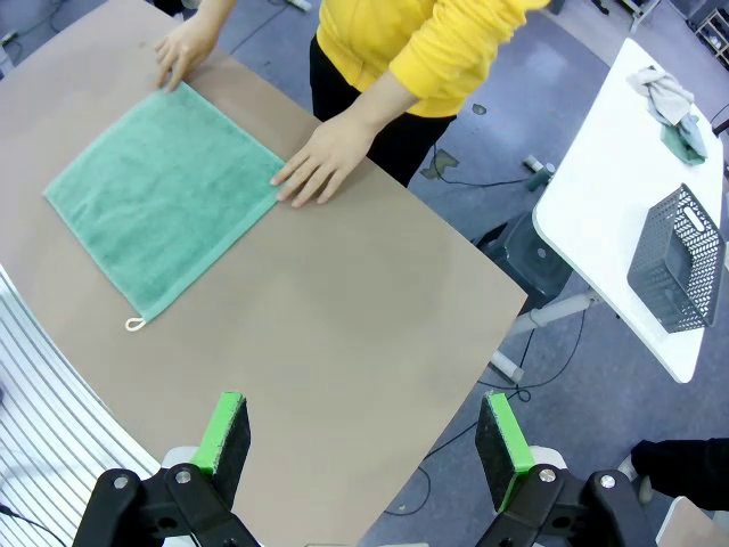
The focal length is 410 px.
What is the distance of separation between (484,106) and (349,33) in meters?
1.599

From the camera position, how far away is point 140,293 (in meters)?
0.564

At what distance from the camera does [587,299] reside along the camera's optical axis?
0.963 m

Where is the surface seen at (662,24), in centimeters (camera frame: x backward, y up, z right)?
(-296.6, 278.8, 320.3)

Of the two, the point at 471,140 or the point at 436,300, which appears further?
the point at 471,140

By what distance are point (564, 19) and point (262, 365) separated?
3332mm

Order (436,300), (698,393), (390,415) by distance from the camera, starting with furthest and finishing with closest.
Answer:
(698,393) > (436,300) > (390,415)

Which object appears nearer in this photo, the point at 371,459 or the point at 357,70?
the point at 371,459

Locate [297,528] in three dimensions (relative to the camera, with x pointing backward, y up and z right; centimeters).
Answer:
(-52.0, -35.7, -10.0)

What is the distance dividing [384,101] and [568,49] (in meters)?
2.795

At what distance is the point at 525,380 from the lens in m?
1.625

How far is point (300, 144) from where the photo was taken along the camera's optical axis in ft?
2.292

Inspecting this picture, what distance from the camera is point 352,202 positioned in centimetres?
68.6

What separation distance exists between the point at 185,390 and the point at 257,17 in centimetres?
214.3

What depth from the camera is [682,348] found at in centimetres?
78.3

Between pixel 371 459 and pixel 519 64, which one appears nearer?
pixel 371 459

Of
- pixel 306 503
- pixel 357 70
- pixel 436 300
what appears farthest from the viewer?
pixel 357 70

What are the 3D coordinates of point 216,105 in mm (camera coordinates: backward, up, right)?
(-686, 328, -279)

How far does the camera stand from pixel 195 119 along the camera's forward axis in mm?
668

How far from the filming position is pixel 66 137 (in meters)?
0.600

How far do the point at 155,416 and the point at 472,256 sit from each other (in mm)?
577

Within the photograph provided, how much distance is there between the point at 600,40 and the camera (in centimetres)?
252.5

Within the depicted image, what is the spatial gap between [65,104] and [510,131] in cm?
201.8
